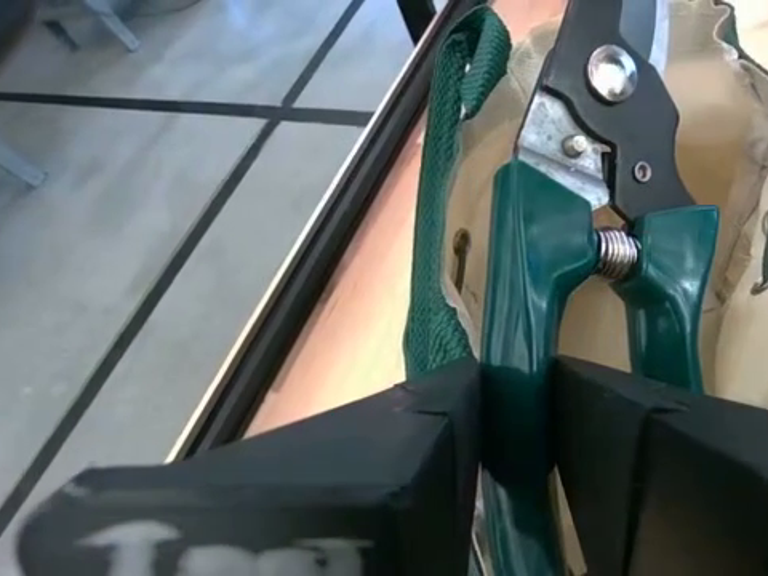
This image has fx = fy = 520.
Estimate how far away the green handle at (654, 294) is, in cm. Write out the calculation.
True span ≈ 1.7 cm
Endpoints: (617, 291), (702, 299)
Span in the image = √((702 − 617)² + (299 − 291)²) = 85 px
Depth = focal length × true span / span in the image = 520 × 1.7 / 85 = 10.4 cm
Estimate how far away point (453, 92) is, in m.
0.12
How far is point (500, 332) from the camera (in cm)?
9.4
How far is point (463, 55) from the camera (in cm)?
12.2
